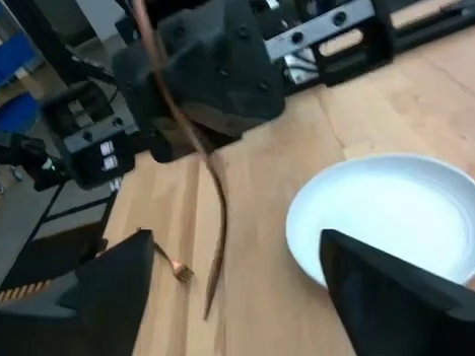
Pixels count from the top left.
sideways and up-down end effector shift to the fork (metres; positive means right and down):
-0.04, 0.20
